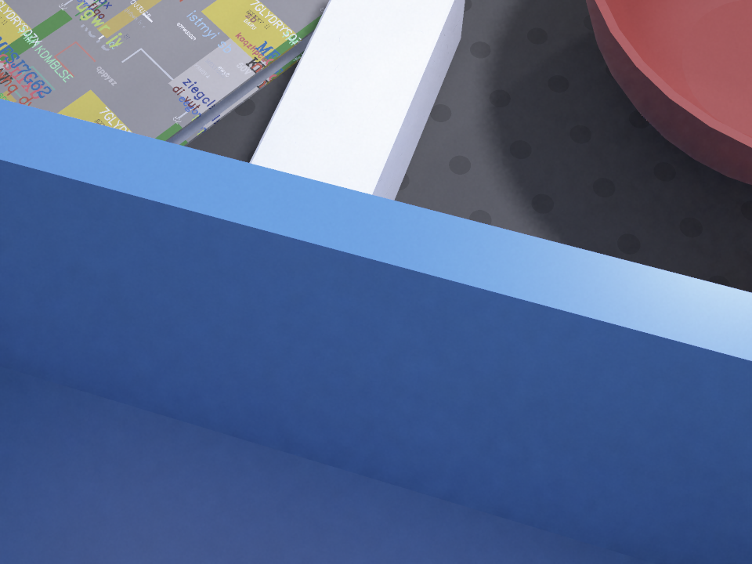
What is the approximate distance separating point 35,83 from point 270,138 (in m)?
0.11

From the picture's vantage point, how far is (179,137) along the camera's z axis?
32.5cm

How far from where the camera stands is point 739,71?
333 millimetres

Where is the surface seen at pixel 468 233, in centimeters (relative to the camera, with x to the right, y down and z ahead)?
(1.3, -0.7, 12.4)

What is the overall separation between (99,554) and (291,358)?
0.427 ft

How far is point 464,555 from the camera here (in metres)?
0.27

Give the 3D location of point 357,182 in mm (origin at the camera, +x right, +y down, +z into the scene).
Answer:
(-6, -31, 274)

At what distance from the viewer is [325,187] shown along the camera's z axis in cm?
12.7

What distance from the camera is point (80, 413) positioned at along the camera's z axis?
0.939 feet

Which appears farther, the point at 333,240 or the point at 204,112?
the point at 204,112

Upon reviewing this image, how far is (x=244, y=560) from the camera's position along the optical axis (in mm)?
267

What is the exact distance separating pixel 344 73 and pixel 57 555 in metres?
0.18

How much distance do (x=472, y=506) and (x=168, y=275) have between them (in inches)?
5.86

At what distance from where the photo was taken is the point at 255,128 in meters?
0.33

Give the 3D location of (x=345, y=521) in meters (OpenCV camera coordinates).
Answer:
(-0.009, 0.074, 0.271)

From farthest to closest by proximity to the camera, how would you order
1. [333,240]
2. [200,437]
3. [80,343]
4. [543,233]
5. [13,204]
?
[543,233]
[200,437]
[80,343]
[13,204]
[333,240]

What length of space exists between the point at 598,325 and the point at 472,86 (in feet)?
0.76

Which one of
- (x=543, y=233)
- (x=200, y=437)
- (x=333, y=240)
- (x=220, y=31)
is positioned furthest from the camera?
(x=220, y=31)

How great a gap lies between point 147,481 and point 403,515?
81 mm

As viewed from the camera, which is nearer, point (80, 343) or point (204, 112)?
point (80, 343)

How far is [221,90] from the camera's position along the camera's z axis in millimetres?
326

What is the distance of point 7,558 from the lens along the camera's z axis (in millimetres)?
269

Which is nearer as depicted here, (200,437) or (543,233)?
(200,437)
